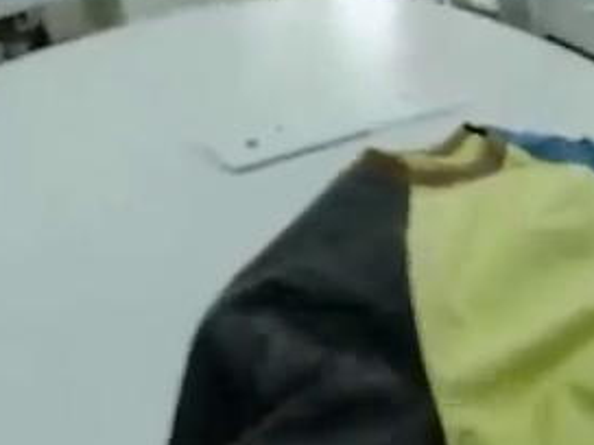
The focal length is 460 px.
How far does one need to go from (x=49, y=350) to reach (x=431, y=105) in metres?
0.388

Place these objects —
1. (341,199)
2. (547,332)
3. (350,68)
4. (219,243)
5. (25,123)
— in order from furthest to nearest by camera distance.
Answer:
(350,68)
(25,123)
(341,199)
(219,243)
(547,332)

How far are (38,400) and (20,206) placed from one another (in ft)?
0.588

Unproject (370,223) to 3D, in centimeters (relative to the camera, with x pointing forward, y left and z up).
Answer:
(27.0, -4.3, 0.0)

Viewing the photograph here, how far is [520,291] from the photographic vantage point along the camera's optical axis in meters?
0.229

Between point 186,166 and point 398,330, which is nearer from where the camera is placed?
point 398,330

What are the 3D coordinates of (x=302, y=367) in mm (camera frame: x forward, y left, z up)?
(176, -4, -56)

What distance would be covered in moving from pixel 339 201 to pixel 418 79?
0.915ft

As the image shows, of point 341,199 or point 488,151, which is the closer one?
point 341,199

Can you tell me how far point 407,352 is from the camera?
19.4cm

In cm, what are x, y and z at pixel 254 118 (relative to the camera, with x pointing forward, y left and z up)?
(39.4, 3.4, 8.9)

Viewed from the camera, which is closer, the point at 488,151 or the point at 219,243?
the point at 219,243

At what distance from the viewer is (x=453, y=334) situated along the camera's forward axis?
0.672 feet

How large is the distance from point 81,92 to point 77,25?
3.695 m

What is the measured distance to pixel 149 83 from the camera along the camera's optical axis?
48.3cm

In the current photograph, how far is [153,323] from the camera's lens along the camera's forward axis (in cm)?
21.0

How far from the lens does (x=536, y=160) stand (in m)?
0.350

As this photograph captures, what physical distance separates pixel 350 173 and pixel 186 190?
11.0cm

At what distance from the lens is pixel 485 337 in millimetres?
204

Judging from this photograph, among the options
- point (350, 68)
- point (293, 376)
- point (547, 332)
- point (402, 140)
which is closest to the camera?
point (293, 376)

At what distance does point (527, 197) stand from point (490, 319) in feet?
0.420

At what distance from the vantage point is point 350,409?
15.8 centimetres

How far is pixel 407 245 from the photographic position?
9.96 inches
